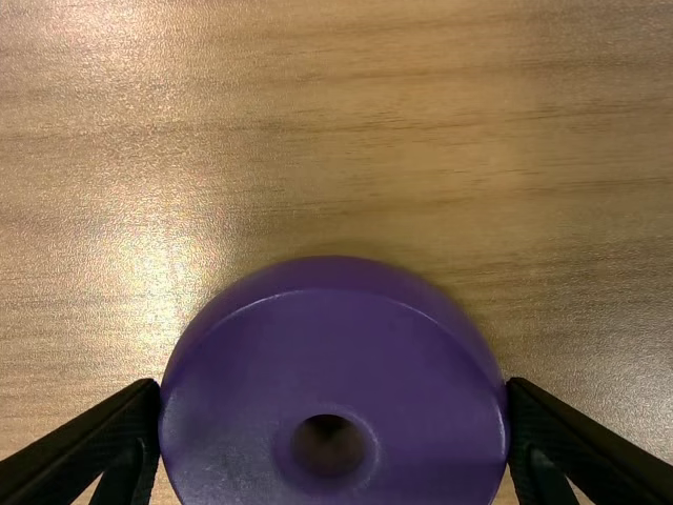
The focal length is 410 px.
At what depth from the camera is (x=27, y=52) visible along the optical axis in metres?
0.09

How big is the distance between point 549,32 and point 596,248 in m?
0.05

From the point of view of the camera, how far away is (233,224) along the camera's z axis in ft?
0.32

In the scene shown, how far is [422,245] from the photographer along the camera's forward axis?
95mm

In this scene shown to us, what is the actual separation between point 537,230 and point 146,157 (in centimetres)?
9.2

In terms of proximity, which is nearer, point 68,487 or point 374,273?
point 68,487

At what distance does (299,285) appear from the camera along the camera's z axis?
0.08 metres

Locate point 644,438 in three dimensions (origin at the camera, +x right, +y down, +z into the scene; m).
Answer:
(0.080, 0.047, 0.103)

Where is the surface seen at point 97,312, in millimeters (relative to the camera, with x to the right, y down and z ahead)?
(-60, 15, 104)

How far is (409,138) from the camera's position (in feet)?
0.29

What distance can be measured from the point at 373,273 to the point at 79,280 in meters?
0.07

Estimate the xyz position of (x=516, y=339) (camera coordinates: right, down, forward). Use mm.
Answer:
(46, 21, 99)

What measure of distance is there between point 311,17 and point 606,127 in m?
0.07

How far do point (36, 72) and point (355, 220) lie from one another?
0.261ft

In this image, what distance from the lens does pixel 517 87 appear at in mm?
86

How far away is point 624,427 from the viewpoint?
0.337ft

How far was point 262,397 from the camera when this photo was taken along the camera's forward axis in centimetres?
8.3

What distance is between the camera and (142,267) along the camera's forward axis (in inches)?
3.95

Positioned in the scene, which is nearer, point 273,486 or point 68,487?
point 68,487

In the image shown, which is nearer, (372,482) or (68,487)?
(68,487)

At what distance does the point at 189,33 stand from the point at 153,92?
0.050 feet
